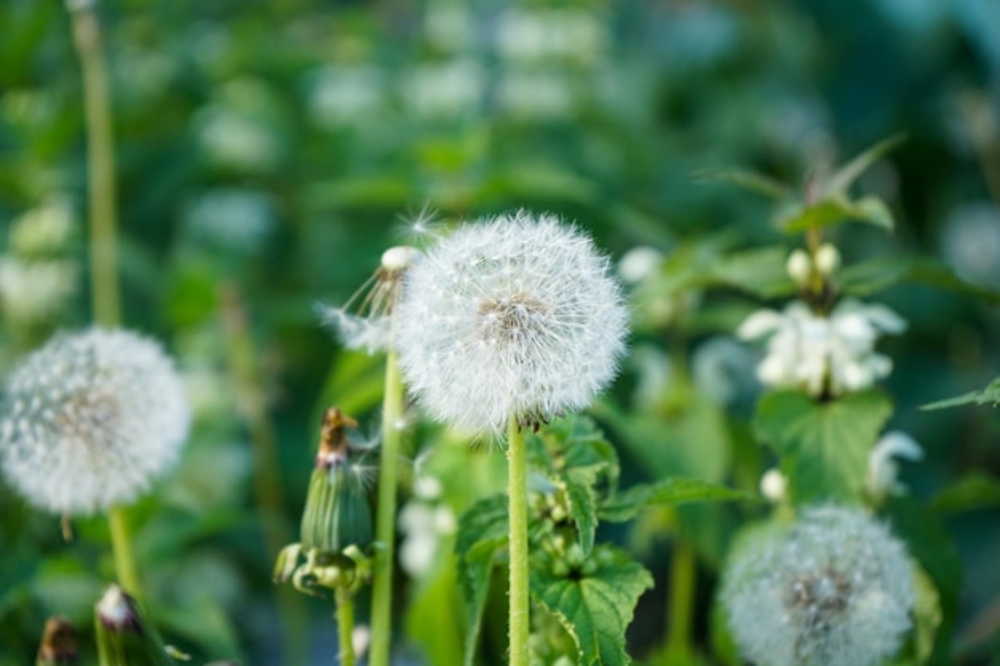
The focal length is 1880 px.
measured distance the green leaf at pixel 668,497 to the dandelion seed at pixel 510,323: 61 mm
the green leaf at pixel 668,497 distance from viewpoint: 393 mm
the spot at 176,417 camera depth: 449 mm
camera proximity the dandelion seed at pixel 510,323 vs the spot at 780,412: the dandelion seed at pixel 510,323
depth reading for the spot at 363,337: 396 mm
